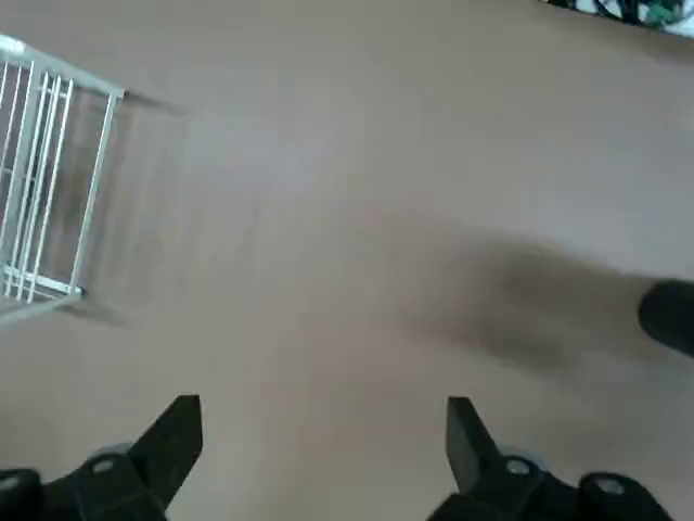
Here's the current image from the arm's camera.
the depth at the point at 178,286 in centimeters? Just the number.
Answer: 62.5
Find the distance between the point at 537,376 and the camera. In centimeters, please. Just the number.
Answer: 61.6
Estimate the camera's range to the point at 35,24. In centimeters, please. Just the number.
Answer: 58.2
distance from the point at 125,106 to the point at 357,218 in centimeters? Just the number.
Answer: 36.5
